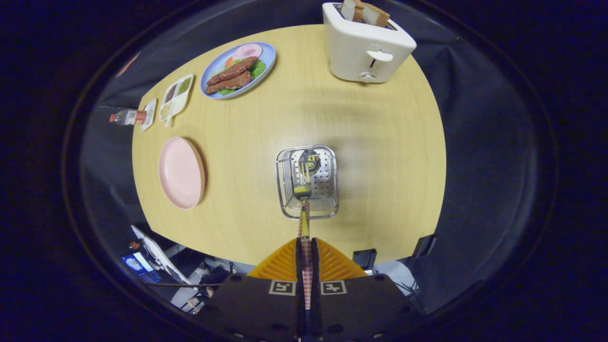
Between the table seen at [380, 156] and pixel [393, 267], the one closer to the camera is the table seen at [380, 156].
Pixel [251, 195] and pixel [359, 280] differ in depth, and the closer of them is pixel [359, 280].
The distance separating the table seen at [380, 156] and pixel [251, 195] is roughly 29 cm.
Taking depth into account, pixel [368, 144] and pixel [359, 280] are 27 cm apart.
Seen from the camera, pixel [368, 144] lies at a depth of 28 cm.
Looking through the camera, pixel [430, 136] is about 26 cm away.
